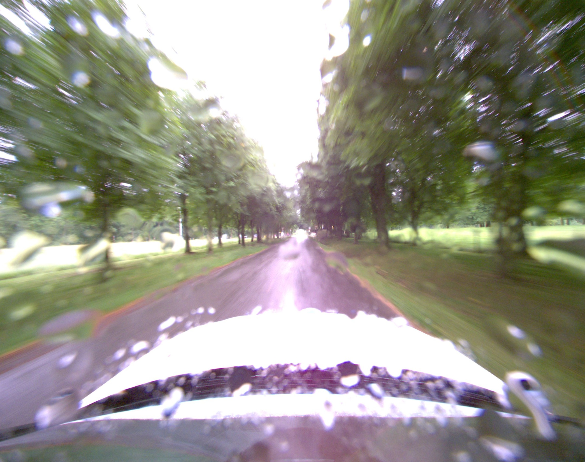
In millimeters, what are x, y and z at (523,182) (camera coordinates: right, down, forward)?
(10889, -2237, 10521)

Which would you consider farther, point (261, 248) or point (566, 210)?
point (261, 248)

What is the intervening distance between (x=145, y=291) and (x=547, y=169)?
20.8 meters

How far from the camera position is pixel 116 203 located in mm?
14433

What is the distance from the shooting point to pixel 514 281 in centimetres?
622

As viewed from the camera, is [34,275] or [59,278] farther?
[34,275]

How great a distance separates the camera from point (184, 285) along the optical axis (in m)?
7.17

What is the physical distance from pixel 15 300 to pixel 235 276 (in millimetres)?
6393

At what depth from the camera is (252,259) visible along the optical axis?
13521mm

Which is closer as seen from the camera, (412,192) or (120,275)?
(120,275)

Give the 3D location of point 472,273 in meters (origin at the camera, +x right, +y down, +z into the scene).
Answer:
(6.04, 1.49, 7.51)

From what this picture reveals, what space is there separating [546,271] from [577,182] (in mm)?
9098

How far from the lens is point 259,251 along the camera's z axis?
19.9 metres

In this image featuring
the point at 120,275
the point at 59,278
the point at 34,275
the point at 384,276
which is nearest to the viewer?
the point at 384,276

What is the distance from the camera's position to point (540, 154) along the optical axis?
10823mm

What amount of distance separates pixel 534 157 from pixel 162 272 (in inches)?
723

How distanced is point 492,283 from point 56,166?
1513cm

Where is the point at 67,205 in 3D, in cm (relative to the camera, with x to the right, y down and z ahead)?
(-1465, -151, 1402)

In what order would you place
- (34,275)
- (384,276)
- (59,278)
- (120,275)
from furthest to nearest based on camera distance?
1. (34,275)
2. (59,278)
3. (120,275)
4. (384,276)

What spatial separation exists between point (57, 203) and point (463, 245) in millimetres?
27194

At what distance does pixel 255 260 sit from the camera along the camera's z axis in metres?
12.7

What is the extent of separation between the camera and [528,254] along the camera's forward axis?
10.5 meters

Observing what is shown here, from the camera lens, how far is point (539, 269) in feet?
26.5
